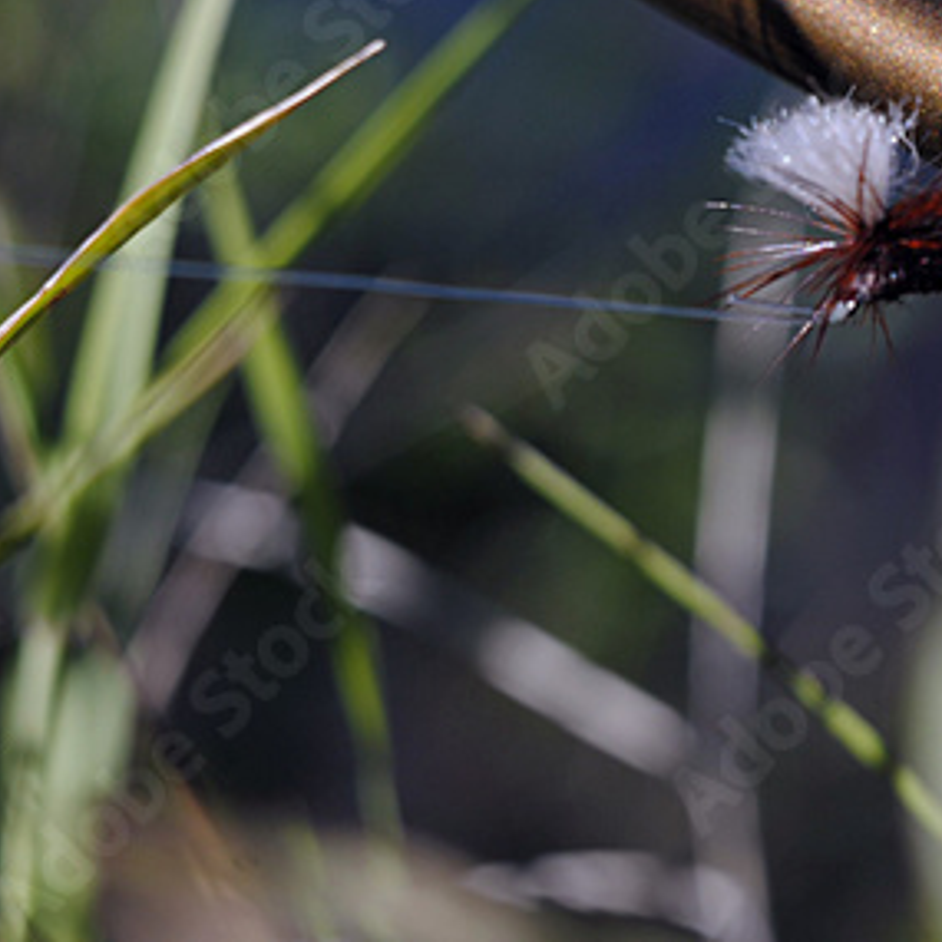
depth of the green grass blade at pixel 318,520 relative to the fishing fly at pixel 884,219, how much more -> 0.04 m
I'm wondering how far the fishing fly at pixel 884,219 is from the green grass blade at pixel 318,520. -> 0.05 m
Give an estimate of the distance between point 636,451 and point 870,404. -> 0.02 m
I need to know: is point 636,451 over 0.13 m from the camera? (yes/no) -> Yes
Let me check the distance from point 785,566 to point 732,682. -> 0.01 m
How far does point 870,404 lie from the point of view of this shot? -> 0.18 m
